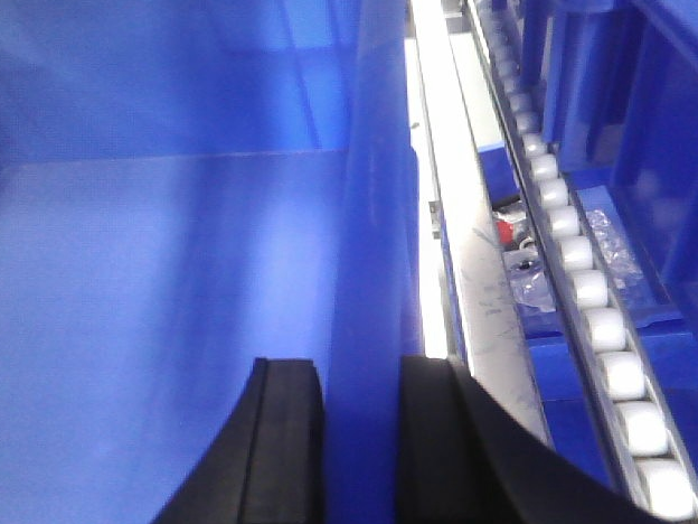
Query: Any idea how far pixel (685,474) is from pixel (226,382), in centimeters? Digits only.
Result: 25.2
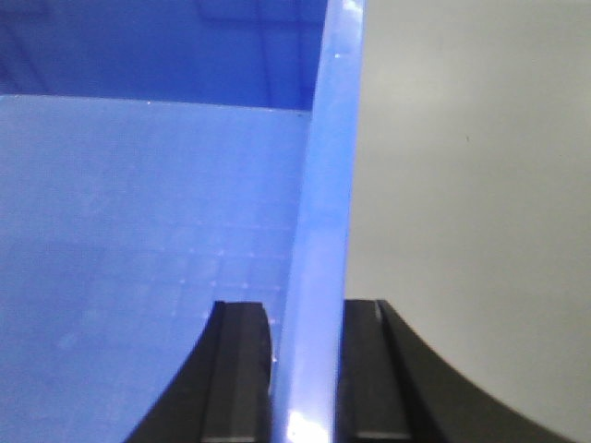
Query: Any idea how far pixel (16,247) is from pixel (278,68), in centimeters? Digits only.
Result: 21.9
